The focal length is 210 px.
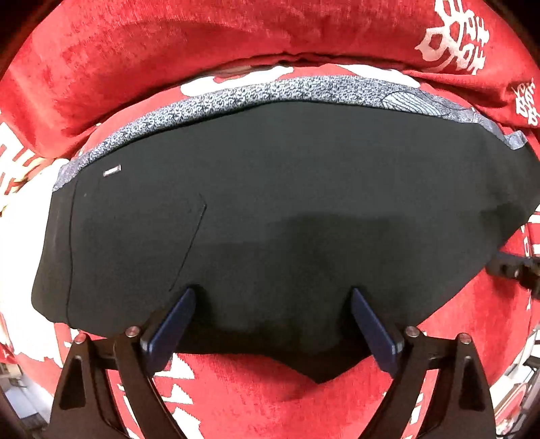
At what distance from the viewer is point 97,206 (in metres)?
0.126

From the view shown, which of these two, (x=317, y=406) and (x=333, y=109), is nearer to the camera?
(x=317, y=406)

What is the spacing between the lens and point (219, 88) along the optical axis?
187 mm

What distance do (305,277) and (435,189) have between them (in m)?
0.124

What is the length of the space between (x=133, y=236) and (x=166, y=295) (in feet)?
0.156

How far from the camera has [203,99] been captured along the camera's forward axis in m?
0.129

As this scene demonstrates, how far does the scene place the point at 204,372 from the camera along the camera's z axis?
0.357 ft

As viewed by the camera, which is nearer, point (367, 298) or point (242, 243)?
point (367, 298)

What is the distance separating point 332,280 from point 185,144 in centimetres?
13.4

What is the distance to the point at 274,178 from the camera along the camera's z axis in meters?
0.127

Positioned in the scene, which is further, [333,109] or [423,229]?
[333,109]

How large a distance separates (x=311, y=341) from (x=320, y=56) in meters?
0.289

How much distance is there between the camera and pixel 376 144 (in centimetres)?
13.3

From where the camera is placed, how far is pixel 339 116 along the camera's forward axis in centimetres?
13.8

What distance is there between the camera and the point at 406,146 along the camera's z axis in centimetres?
13.3

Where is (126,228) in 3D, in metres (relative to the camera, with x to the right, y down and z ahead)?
(-0.103, -0.001, 0.122)

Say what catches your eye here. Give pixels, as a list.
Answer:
- red cloth [169, 44]

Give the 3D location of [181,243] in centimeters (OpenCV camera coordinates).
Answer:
(-5.5, 0.8, 11.9)
